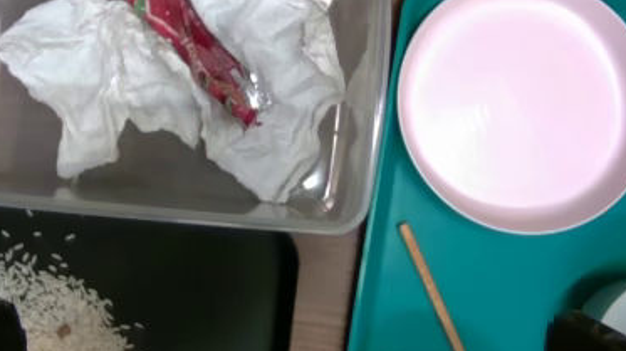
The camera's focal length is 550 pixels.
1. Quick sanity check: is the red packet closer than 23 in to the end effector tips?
yes
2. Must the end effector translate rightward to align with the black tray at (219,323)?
no
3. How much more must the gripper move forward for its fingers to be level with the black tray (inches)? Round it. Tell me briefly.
Around 9 in to go.
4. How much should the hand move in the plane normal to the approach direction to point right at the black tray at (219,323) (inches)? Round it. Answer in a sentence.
The gripper should go 2 in to the left and 9 in down.
